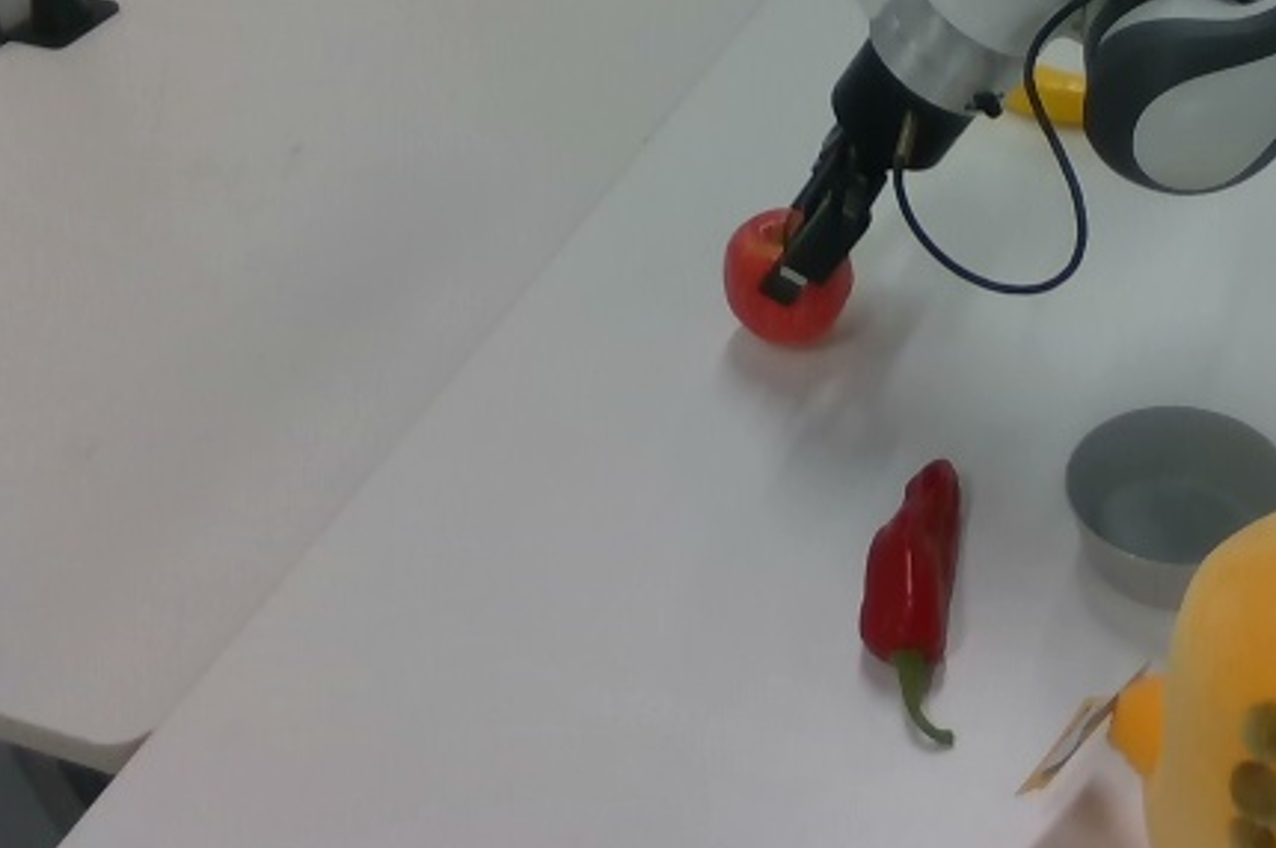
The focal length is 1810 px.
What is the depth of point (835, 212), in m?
0.98
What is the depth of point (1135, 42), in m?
0.87
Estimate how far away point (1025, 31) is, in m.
0.93
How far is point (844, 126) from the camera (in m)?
0.99
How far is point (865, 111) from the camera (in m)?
0.98
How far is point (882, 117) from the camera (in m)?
0.98
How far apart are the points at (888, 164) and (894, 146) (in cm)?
1.3
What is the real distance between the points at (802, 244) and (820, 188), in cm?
4.1
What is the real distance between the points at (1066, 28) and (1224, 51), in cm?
12.8
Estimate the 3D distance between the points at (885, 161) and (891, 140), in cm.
1.5
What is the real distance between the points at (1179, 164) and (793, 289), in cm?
27.0
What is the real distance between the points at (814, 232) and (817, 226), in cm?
0.5
